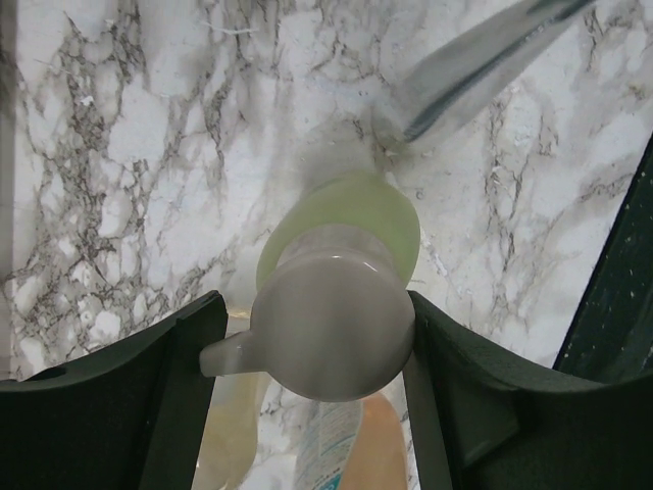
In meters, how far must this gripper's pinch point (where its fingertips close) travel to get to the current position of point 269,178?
0.168

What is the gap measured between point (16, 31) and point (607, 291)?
475 mm

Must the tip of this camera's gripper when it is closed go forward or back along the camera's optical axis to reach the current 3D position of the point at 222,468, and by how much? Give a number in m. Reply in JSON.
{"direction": "forward", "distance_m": 0.033}

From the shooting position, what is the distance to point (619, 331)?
315mm

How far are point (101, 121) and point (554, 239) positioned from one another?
348 mm

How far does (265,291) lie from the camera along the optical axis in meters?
0.115

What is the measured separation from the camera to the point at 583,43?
0.272m

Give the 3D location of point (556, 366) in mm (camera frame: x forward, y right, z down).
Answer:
(324, 185, 95)

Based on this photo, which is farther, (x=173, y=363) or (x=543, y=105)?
(x=543, y=105)

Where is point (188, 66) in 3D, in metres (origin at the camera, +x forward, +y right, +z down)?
(0.280, -0.100, -0.130)

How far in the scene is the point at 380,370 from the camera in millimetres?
118

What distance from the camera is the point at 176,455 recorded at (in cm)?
9.3

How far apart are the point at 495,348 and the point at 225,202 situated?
24.7cm

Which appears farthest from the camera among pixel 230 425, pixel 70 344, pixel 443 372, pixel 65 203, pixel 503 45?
pixel 70 344

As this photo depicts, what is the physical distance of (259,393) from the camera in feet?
0.770

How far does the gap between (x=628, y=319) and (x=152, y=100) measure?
0.399 metres

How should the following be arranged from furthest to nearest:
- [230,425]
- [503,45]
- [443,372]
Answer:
[503,45] → [230,425] → [443,372]

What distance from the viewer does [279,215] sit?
302 millimetres

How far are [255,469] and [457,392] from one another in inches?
13.07

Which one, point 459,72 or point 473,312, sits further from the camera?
point 473,312

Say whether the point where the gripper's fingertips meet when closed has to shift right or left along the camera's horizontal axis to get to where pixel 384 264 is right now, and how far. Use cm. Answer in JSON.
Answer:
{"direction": "right", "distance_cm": 2.3}

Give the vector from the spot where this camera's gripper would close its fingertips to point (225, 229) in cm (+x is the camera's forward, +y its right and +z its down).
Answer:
(15.6, -7.2, -3.5)

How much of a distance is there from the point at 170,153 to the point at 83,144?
6.6cm

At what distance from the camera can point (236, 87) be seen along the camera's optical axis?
28.3 cm

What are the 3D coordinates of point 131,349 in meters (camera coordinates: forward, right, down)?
(0.089, -0.045, 0.022)

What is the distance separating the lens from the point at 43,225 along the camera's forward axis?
0.307 metres

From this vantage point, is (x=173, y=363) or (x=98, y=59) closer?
(x=173, y=363)
